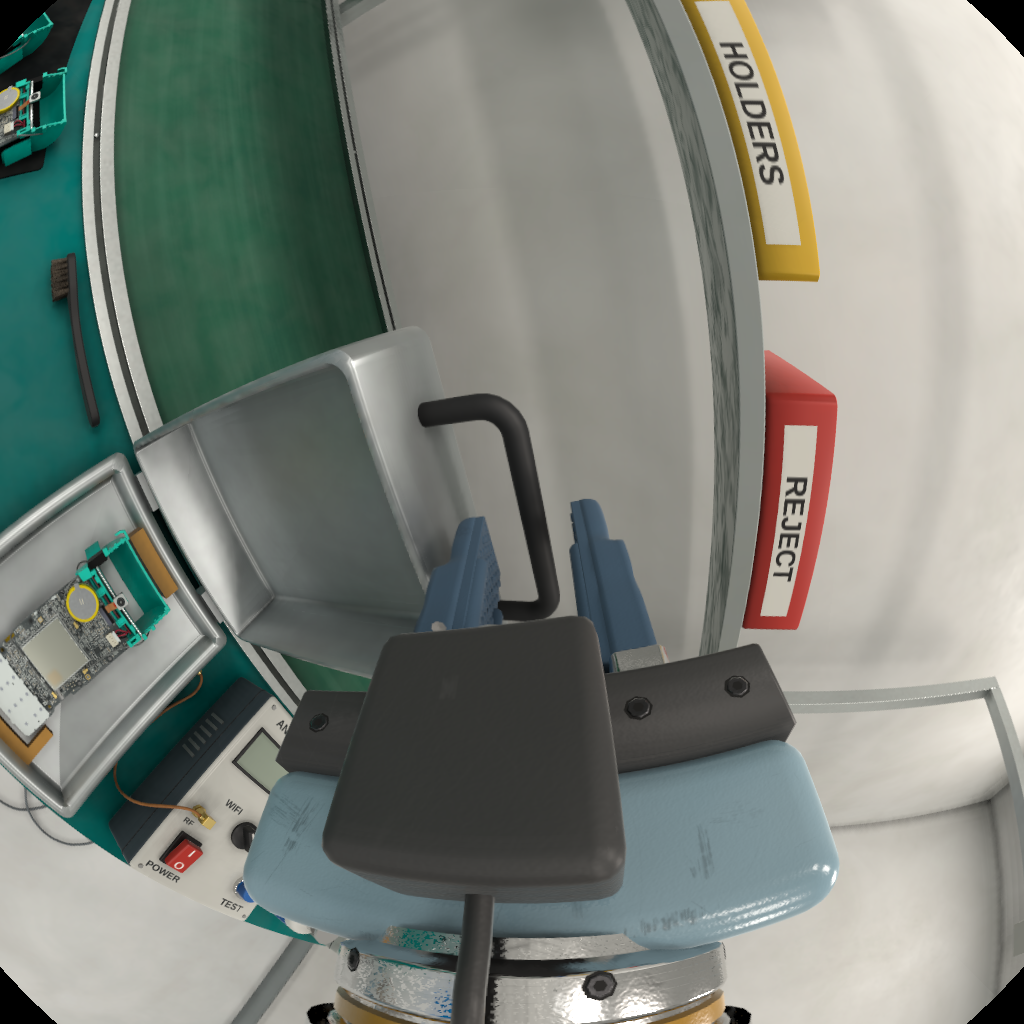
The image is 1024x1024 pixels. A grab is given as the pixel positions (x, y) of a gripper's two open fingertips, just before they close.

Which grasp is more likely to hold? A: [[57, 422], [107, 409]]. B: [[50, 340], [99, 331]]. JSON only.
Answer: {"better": "B", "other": "off_balance"}

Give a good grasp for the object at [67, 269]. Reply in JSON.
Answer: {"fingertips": [[59, 347], [93, 336]]}

